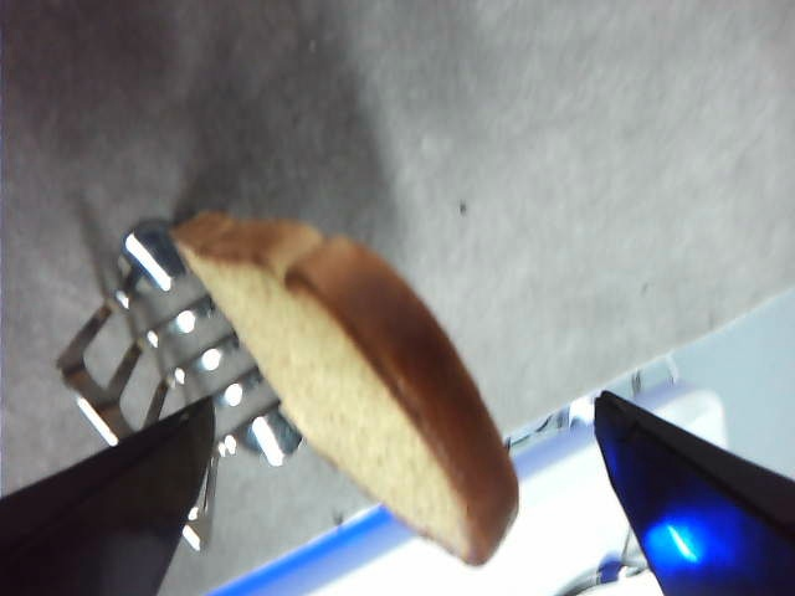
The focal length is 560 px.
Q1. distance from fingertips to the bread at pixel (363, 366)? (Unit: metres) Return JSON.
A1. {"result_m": 0.016}

